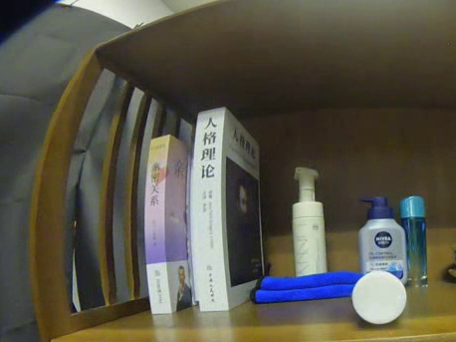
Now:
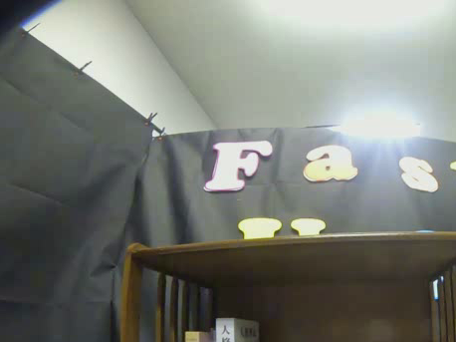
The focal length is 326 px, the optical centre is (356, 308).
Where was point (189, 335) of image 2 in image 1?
[155, 143]
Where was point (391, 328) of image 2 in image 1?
[442, 159]
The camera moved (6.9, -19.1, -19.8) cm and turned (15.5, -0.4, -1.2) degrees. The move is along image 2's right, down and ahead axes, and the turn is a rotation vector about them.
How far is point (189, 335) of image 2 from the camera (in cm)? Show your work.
In image 1: (155, 143)
Lens distortion: too large to triangulate
Estimated depth ~ 51.7 cm
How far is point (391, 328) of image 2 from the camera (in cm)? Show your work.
In image 1: (442, 159)
Lens distortion: too large to triangulate
Estimated depth ~ 72.1 cm
